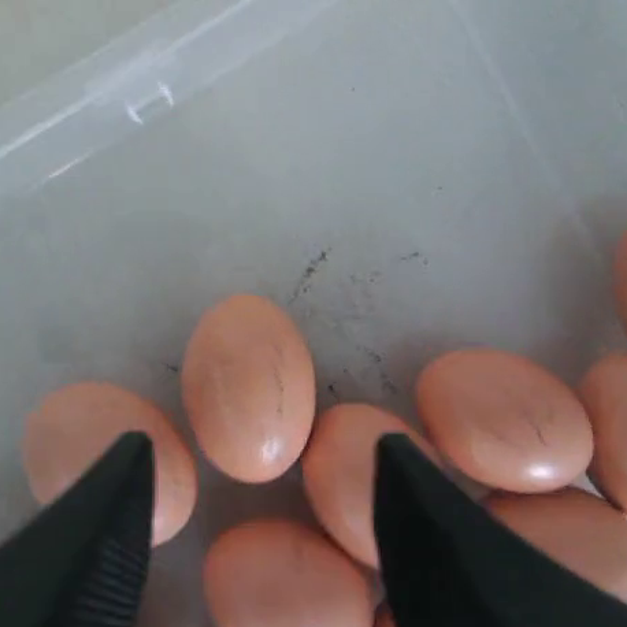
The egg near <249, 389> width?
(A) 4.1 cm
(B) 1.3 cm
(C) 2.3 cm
(A) 4.1 cm

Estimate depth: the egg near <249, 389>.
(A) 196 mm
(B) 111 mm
(A) 196 mm

